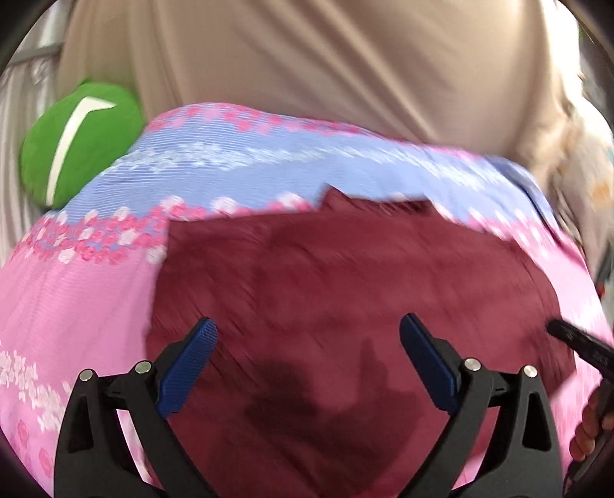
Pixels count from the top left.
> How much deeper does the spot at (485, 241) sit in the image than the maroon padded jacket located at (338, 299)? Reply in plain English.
11.4 cm behind.
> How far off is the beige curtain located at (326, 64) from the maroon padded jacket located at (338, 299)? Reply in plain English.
About 47.9 cm apart.
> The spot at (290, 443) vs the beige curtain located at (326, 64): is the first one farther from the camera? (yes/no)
no
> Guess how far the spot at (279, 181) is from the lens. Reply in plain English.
That's 39.5 cm.
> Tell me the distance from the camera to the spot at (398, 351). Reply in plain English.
About 16.5 cm from the camera.
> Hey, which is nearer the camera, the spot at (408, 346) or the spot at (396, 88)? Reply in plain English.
Going with the spot at (408, 346).
